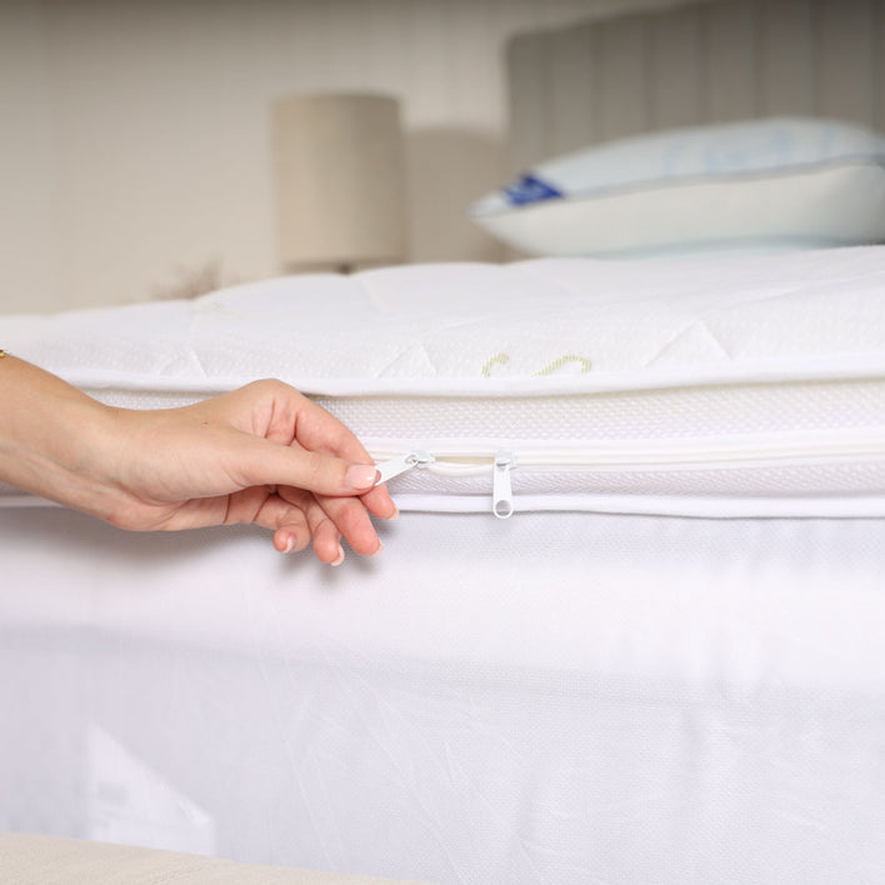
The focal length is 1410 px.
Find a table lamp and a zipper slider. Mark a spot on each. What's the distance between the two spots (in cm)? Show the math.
Table lamp: at (339, 181), depth ~ 190.2 cm
Zipper slider: at (503, 485), depth ~ 76.1 cm
Gap in the image plane ~ 41.1 cm
Depth gap = 190.2 - 76.1 = 114.1 cm
Distance = sqrt(gap in the image plane**2 + depth gap**2) = sqrt(41.1**2 + 114.1**2) = 121.3 cm
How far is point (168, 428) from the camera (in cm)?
76.4
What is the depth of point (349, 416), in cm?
79.3
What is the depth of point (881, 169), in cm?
127.9
